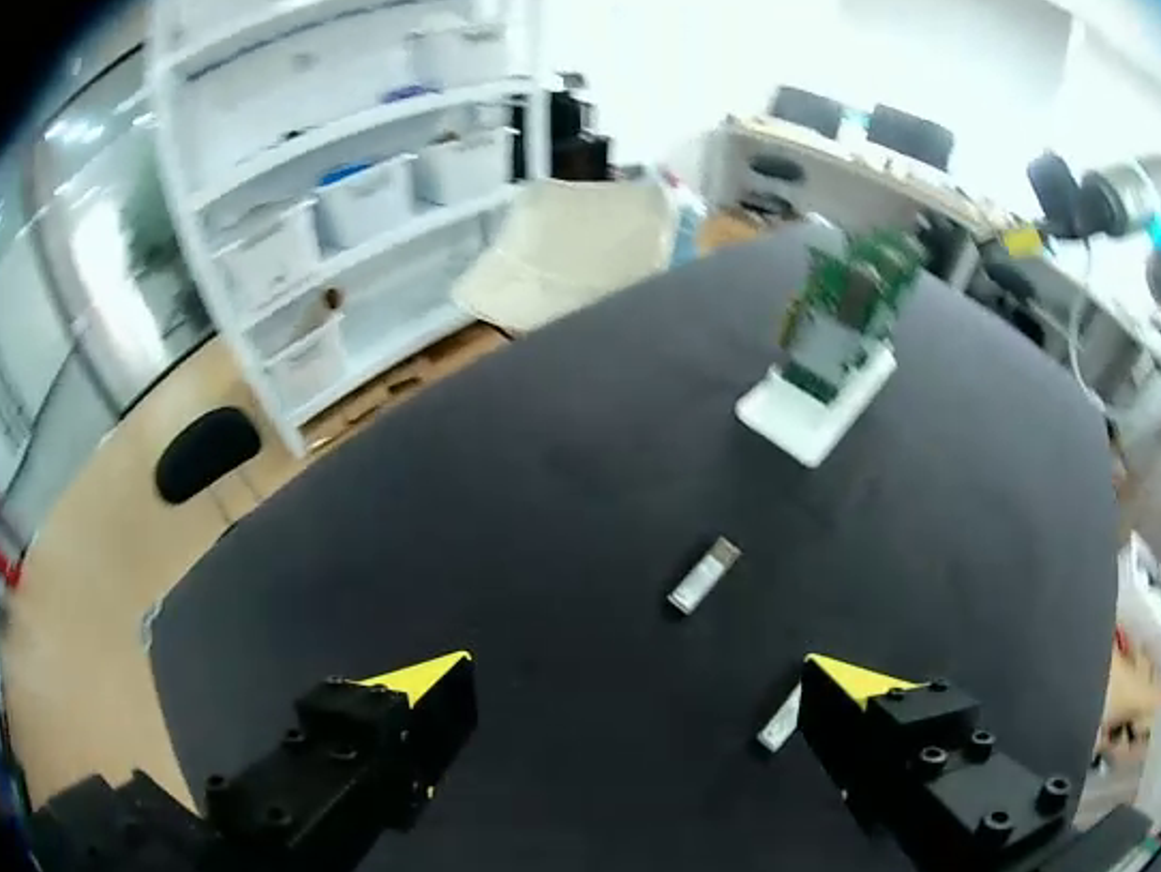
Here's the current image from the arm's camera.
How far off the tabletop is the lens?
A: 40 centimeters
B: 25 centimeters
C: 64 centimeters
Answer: B
